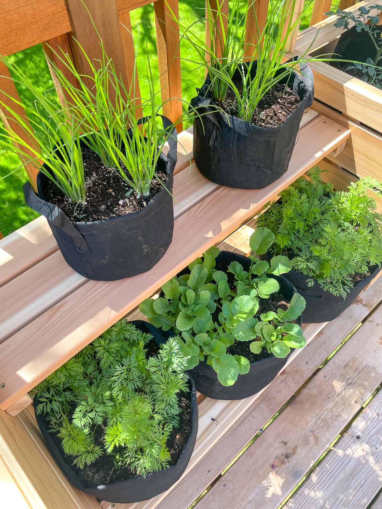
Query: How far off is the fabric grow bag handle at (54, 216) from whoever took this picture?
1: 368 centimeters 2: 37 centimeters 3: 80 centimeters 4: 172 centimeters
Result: 3
